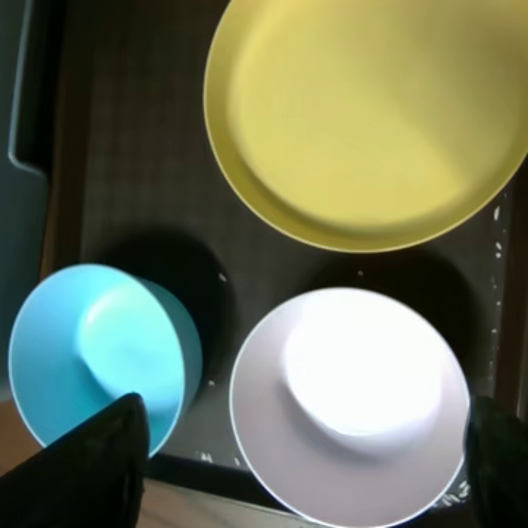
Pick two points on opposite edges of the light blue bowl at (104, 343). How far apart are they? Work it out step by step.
Real size ~ 11.7 cm
Edge pixels: (9, 349), (200, 367)
Size in the image = sqrt((200 - 9)**2 + (367 - 349)**2) = 192 px
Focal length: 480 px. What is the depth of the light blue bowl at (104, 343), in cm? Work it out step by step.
Depth = focal length * real size / size in the image = 480 * 11.7 / 192 = 29.2 cm
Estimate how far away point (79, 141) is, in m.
0.320
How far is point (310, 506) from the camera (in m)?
0.243
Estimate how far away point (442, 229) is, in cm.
24.8
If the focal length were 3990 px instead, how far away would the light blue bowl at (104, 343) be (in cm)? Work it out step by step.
Depth = focal length * real size / size in the image = 3990 * 11.7 / 192 = 243.1 cm
